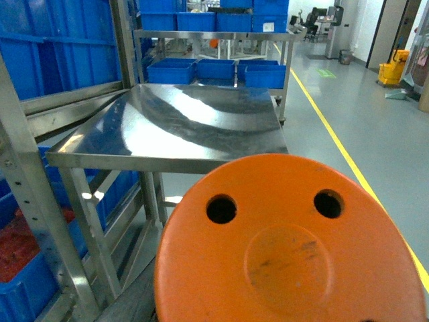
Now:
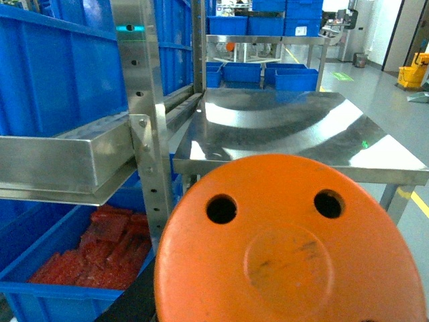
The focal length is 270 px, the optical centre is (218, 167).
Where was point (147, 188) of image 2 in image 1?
[10, 180]
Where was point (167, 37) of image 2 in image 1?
[76, 33]
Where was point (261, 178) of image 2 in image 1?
moved
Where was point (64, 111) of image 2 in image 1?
out of view
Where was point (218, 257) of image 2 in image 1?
moved
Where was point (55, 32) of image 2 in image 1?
out of view
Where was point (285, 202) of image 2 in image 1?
moved
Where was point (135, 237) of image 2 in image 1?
hidden
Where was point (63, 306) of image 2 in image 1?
out of view
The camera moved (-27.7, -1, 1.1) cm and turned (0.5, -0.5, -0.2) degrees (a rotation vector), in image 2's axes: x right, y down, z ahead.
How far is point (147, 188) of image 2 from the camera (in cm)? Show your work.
In image 1: (10, 180)
Lens distortion: small
Corrected for the turn = (10, 180) rotated by (-0.5, 0.5, 0.2) degrees = (14, 182)
Shift in x = 14 - 147 = -133 px
Pixels from centre = 14 - 218 = -204 px
Depth = (focal length * move right - pixels from centre * move ahead) / shift = (270 * (-27.7) - (-204) * 1.1) / (-133) = (-7479 - (-224.4)) / (-133) = -7254.6 / (-133) = 54.5 cm
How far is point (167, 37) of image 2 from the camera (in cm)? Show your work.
In image 1: (76, 33)
Lens distortion: small
Corrected for the turn = (76, 33) rotated by (-0.5, 0.5, 0.2) degrees = (80, 36)
Shift in x = 80 - 167 = -87 px
Pixels from centre = 80 - 218 = -138 px
Depth = (focal length * move right - pixels from centre * move ahead) / shift = (270 * (-27.7) - (-138) * 1.1) / (-87) = (-7479 - (-151.8)) / (-87) = -7327.2 / (-87) = 84.2 cm
